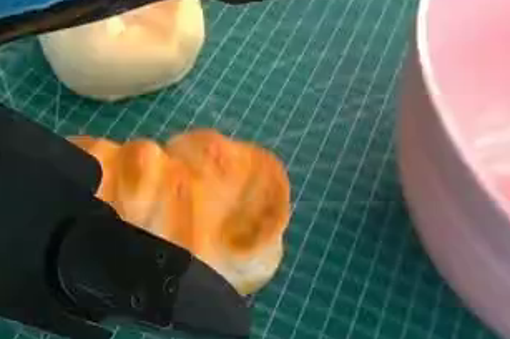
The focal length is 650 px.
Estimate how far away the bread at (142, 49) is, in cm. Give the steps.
True size ≈ 6.6 cm
Endpoints: (57, 75), (204, 32)
Size in pixels = √((204 − 57)² + (75 − 32)²) = 153 px
Depth = focal length × true size ÷ size in pixels = 650 × 6.6 ÷ 153 = 28.0 cm
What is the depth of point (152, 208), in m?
0.218
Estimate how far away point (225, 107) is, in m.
0.300
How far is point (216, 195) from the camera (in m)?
0.230
